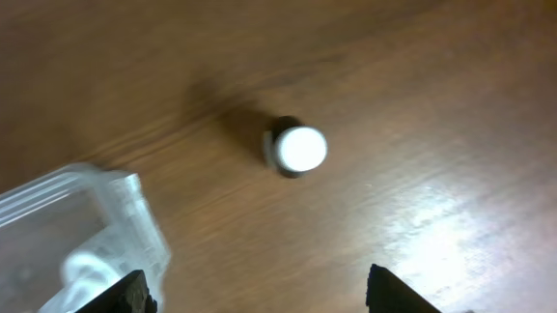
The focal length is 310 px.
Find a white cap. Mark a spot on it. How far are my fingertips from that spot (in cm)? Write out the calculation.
Where the fingertips would meet: pixel (244, 287), depth ≈ 9.5 cm
White cap: pixel (300, 150), depth ≈ 21.1 cm
Ahead = object depth − fingertip depth = 21.1 − 9.5 = 11.6 cm
Right of the fingertips ≈ 3.7 cm
Down from the fingertips ≈ -5.0 cm
Total distance = √(ahead² + right² + down²) = √(11.6² + 3.7² + (-5.0)²) = 13.2 cm
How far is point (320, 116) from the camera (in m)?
0.321
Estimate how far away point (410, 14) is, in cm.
31.3
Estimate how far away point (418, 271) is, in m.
0.338
